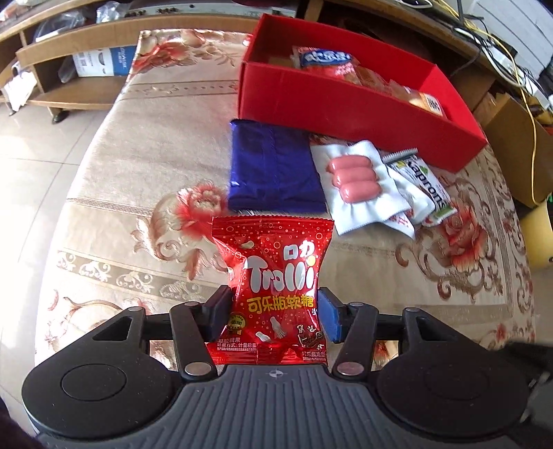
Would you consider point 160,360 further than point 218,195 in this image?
No

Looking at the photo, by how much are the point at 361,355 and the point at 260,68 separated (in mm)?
212

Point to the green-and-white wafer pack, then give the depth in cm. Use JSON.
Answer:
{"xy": [429, 183], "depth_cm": 23.0}

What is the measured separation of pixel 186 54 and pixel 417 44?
45.2 cm

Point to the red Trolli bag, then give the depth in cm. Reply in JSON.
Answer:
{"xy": [273, 276], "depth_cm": 14.5}

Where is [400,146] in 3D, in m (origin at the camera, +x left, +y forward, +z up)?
(-0.136, 0.248, 0.094)

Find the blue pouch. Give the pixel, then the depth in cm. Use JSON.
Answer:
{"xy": [273, 169], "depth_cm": 20.5}

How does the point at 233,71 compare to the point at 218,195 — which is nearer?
the point at 218,195

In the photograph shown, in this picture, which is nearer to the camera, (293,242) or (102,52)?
(293,242)

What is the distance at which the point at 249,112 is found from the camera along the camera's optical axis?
228 mm

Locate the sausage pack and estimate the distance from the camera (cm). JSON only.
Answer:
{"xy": [356, 179], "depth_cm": 21.2}

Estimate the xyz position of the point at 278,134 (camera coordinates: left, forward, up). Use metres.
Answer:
(-0.002, 0.224, 0.090)

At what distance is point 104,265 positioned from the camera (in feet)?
0.522

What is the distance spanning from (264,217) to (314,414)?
119mm

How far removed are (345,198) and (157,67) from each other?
0.976 feet

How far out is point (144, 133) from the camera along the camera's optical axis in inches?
8.48

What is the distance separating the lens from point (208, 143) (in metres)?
0.221

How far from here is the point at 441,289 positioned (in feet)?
0.660

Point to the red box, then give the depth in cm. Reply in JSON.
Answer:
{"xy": [346, 107], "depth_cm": 21.3}

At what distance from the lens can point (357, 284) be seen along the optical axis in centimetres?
19.0

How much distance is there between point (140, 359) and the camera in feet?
0.193

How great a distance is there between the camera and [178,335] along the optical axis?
0.077 meters

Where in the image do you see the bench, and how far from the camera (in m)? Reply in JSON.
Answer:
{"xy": [138, 172], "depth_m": 0.196}
